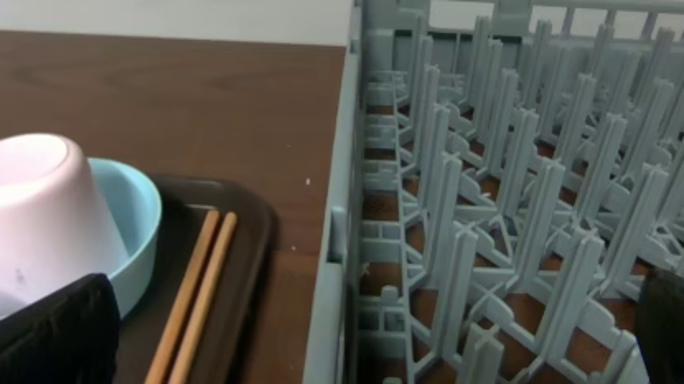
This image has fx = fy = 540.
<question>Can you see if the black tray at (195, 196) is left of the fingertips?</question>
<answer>yes</answer>
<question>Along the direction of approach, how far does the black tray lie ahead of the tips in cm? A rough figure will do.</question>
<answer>24</answer>
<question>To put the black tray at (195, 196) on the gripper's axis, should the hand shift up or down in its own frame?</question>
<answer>down</answer>
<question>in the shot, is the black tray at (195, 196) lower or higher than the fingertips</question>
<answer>higher</answer>
